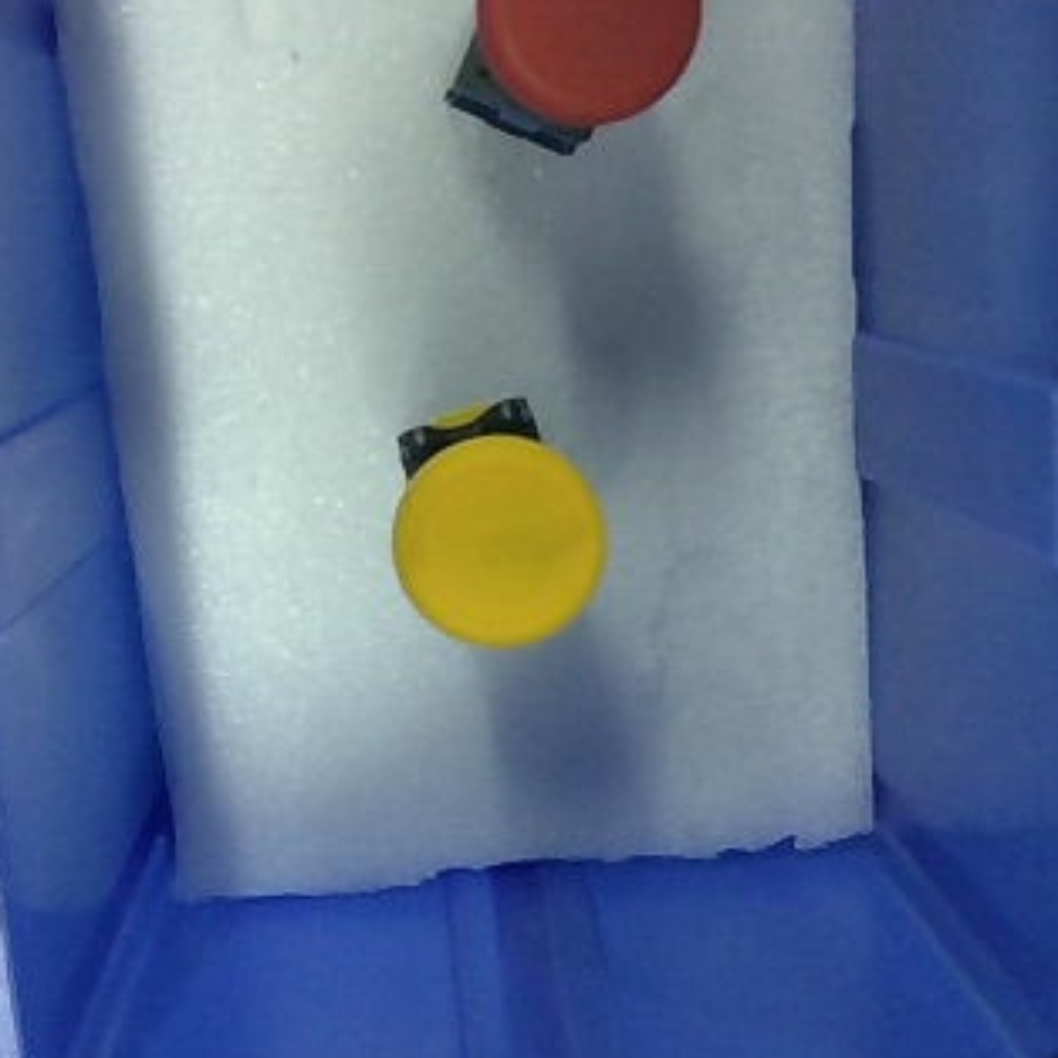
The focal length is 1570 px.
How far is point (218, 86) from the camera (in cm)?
33.7
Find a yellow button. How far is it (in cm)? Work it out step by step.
Location: (498, 518)
Opposite edges: (393, 542), (606, 542)
Apparent size = 606 − 393 = 213 px
True size ≈ 3.8 cm
Distance = focal length × true size / apparent size = 1570 × 3.8 / 213 = 28.0 cm
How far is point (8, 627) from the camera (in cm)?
27.3
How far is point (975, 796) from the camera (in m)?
0.30
